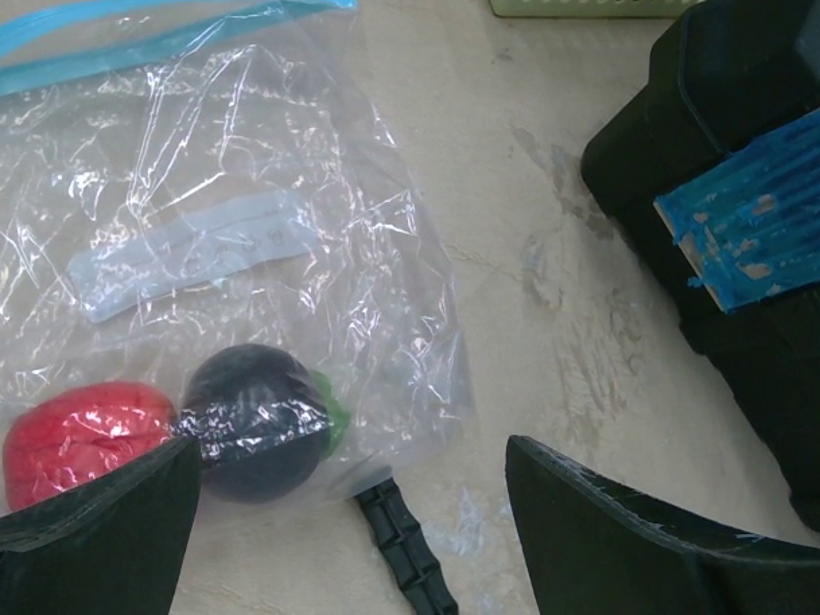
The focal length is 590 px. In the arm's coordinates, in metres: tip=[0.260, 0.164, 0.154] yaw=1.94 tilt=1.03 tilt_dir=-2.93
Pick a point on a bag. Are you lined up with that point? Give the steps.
Bag: at (167, 259)
Going straight down, the gripper lands at: (297, 452)
Offset right in the image ≈ -0.058 m
Offset up in the image ≈ 0.096 m
Image right, in the arm's axes = (cos(yaw), sin(yaw)) = (cos(1.94), sin(1.94)) = (-0.361, 0.933)
Image up, in the arm's axes = (-sin(yaw), cos(yaw)) = (-0.933, -0.361)
Move = offset right × image right + offset up × image up = -0.058 × (-0.361, 0.933) + 0.096 × (-0.933, -0.361) = (-0.069, -0.089) m
Goal = tip + move = (0.260, 0.164) + (-0.069, -0.089) = (0.191, 0.075) m
Distance to move = √((-0.069)² + (-0.089)²) = 0.113 m
Lined up (within 0.02 m)? 0.113 ≥ 0.02, so no
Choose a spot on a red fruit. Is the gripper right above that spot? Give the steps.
Red fruit: at (103, 423)
Going straight down, the gripper lands at: (297, 452)
Offset right in the image ≈ -0.072 m
Offset up in the image ≈ 0.011 m
Image right, in the arm's axes = (cos(yaw), sin(yaw)) = (cos(1.94), sin(1.94)) = (-0.361, 0.933)
Image up, in the arm's axes = (-sin(yaw), cos(yaw)) = (-0.933, -0.361)
Move = offset right × image right + offset up × image up = -0.072 × (-0.361, 0.933) + 0.011 × (-0.933, -0.361) = (0.016, -0.071) m
Goal = tip + move = (0.260, 0.164) + (0.016, -0.071) = (0.276, 0.093) m
Distance to move = √(0.016² + (-0.071)²) = 0.073 m
Lined up (within 0.02 m)? 0.073 ≥ 0.02, so no
